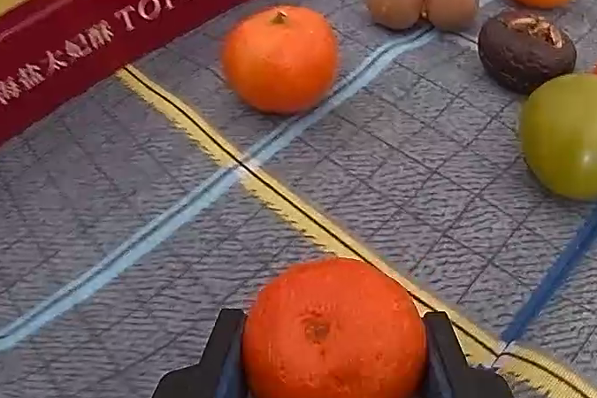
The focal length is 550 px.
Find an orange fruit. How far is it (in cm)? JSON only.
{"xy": [335, 340], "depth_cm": 9.9}
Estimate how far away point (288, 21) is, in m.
0.18
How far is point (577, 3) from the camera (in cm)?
23.3
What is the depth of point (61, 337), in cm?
14.0
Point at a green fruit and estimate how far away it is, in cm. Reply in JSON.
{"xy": [576, 120], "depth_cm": 14.2}
